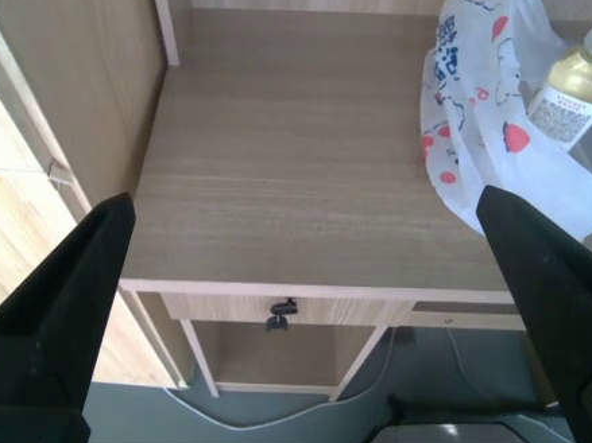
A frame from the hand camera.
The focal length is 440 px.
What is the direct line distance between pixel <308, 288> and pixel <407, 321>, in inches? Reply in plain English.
Estimated: 7.6 inches.
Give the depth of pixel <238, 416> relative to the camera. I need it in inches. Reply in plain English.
Roughly 40.6 inches from the viewpoint.
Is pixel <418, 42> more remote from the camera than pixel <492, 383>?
No.
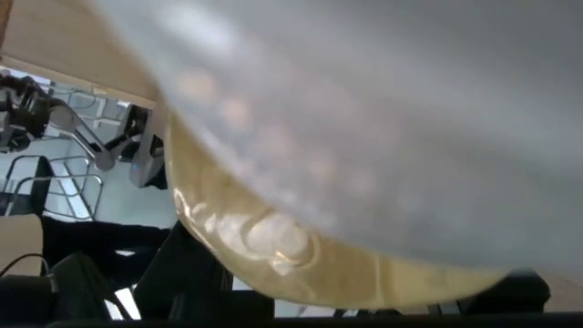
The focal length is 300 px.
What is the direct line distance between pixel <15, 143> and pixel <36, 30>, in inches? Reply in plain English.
Estimated: 48.5 inches.
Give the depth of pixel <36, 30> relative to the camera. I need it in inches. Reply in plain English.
Roughly 19.6 inches from the viewpoint.
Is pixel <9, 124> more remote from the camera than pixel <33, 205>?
No.
